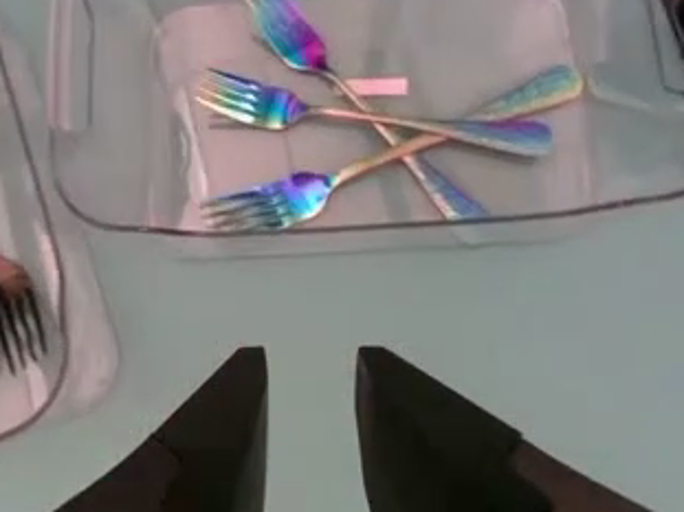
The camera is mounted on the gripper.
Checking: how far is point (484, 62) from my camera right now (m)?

0.390 metres, roughly.

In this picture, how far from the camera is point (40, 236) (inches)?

14.4 inches or so.

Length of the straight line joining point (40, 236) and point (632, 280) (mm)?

About 303 millimetres apart.

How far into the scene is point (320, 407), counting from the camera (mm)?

Point (320, 407) sits about 353 millimetres away.

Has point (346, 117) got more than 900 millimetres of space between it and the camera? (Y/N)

N

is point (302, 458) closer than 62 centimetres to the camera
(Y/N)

Y

